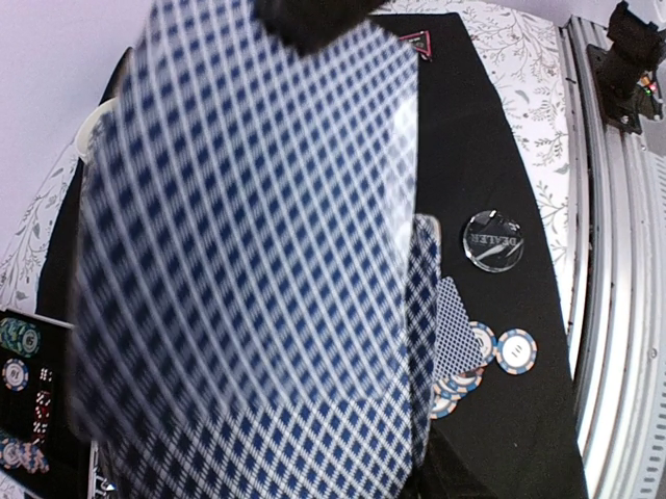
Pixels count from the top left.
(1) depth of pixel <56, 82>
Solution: about 39.2cm
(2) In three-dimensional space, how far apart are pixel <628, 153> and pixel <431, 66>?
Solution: about 29.2cm
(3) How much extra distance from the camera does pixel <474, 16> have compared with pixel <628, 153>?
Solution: about 13.4cm
